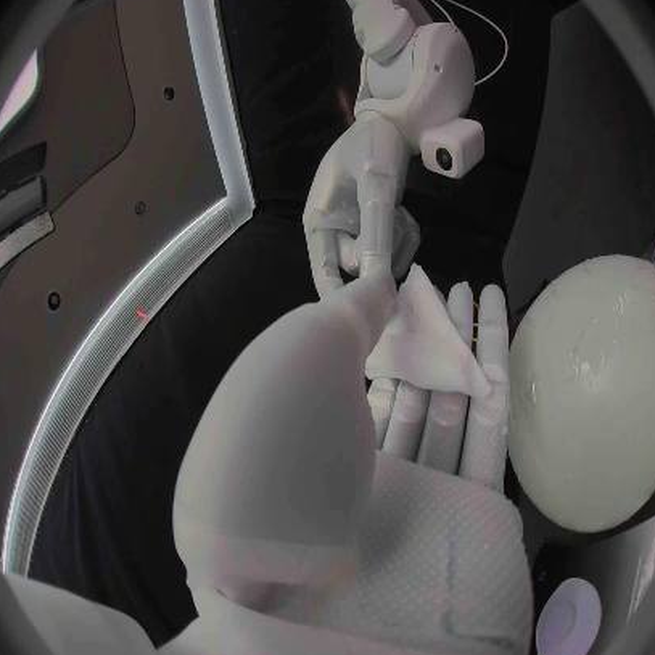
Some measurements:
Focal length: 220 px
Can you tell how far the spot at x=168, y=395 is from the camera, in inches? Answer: Approx. 34.0 in.
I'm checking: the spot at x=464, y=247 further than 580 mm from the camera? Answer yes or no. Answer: Yes.
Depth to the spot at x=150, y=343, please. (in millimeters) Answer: Approx. 1052 mm.
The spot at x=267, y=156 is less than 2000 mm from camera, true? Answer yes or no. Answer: Yes.
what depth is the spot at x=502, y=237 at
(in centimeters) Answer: Approx. 79.9 cm.
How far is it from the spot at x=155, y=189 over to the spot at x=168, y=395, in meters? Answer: Approx. 0.920 m.
